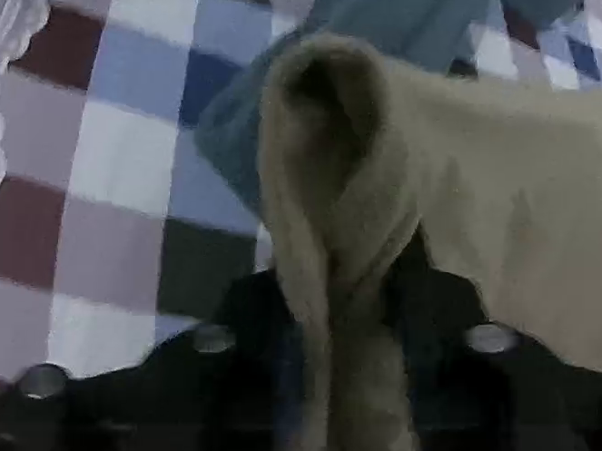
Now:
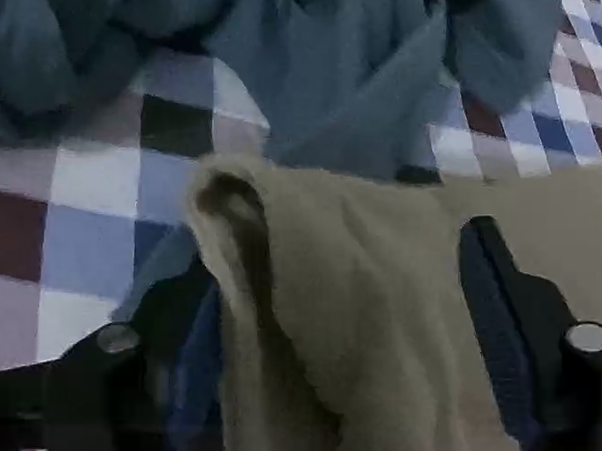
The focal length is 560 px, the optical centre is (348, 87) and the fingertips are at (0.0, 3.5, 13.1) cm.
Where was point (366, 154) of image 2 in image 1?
[408, 31]
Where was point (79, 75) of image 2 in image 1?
out of view
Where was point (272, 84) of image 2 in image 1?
out of view
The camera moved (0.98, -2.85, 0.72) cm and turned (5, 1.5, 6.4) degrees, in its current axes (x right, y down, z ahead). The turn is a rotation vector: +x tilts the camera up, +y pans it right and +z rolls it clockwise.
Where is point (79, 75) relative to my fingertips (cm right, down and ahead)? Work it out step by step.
Match in image 1: out of view, so can't triangulate
Depth by eye: about 14.6 cm
Right of the camera: about -7.6 cm
Down from the camera: about -0.3 cm
From the fingertips = (right, down, depth) - fingertips = (-7.6, -0.3, 14.6) - (0.0, 3.5, 13.1) = (-7.6, -3.8, 1.5) cm
If I closed now, would that point be between the fingertips? no
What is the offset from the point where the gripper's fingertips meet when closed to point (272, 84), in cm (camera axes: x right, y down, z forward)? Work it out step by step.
Match in image 1: out of view, so can't triangulate
Depth by eye: about 19.3 cm
Right of the camera = (x - centre x) * depth / focal length = (272 - 348) * 19.3 / 560 = -2.6 cm
Down from the camera = (y - centre y) * depth / focal length = (84 - 87) * 19.3 / 560 = -0.1 cm
From the fingertips = (right, down, depth) - fingertips = (-2.6, -0.1, 19.3) - (0.0, 3.5, 13.1) = (-2.6, -3.6, 6.2) cm
If I closed now, would that point be between the fingertips? no
